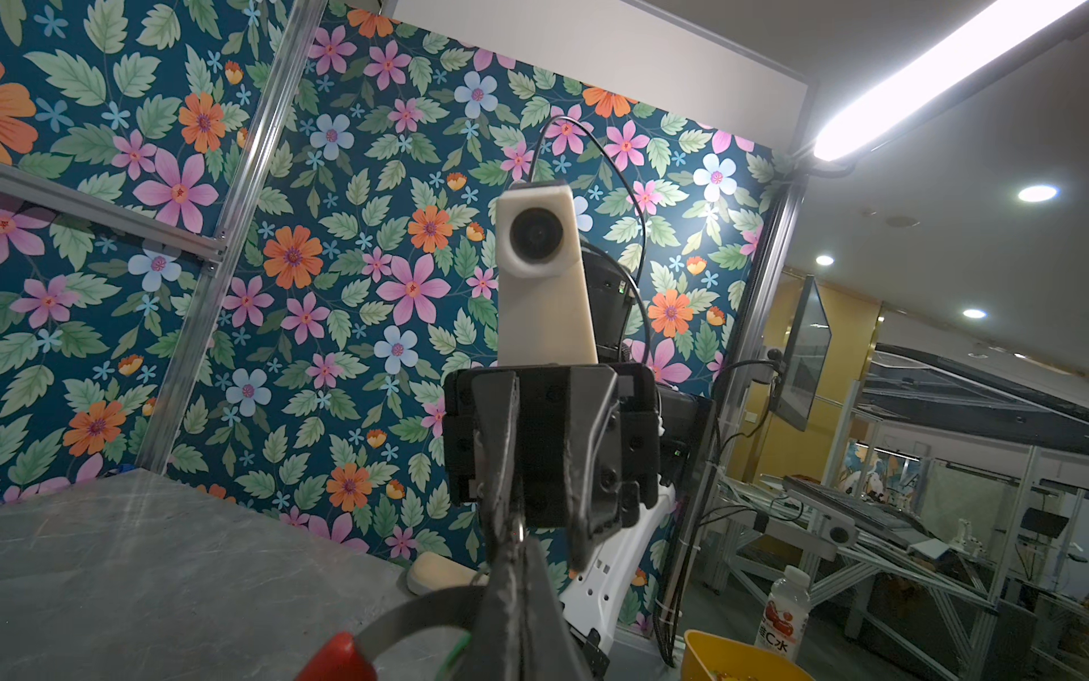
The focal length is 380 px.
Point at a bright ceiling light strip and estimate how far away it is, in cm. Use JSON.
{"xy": [943, 74], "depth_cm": 46.1}
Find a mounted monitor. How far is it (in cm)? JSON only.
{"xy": [811, 334], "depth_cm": 64.5}
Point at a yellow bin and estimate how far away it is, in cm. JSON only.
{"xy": [712, 654], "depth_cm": 65.1}
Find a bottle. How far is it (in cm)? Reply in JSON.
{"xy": [784, 620], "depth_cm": 71.5}
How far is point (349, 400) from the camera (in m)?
0.753
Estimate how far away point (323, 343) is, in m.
0.754
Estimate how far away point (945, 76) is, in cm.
45.9
